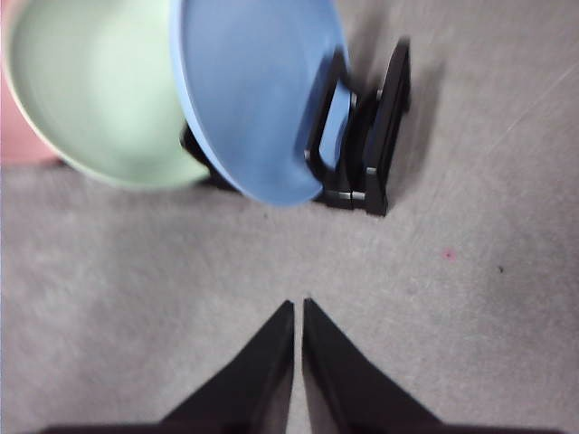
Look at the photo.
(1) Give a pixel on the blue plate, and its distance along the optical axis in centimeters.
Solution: (254, 90), 29.6cm
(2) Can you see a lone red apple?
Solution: Nope.
